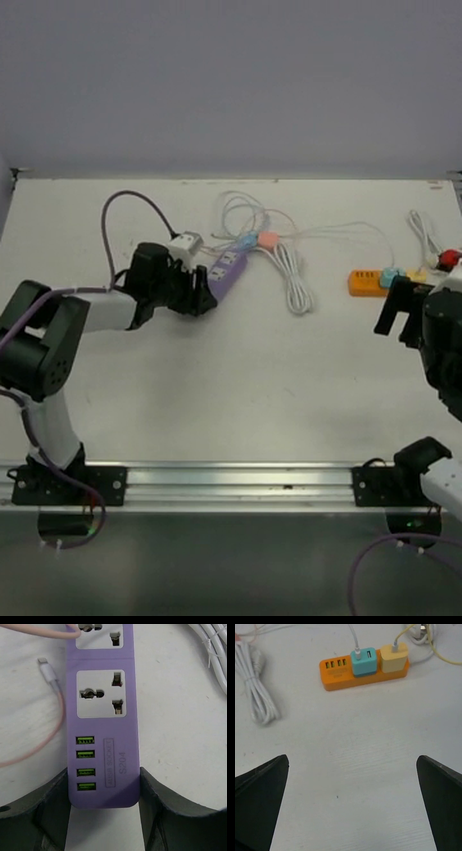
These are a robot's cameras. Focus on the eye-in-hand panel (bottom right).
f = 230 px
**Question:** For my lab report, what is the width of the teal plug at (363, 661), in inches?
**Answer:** 1.5 inches

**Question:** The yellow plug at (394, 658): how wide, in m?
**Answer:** 0.042 meters

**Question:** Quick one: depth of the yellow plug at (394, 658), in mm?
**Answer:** 349 millimeters

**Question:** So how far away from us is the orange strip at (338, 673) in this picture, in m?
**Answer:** 0.394 meters

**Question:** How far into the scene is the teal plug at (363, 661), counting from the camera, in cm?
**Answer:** 35.0 centimeters

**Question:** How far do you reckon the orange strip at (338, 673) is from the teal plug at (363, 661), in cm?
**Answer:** 6.2 centimeters

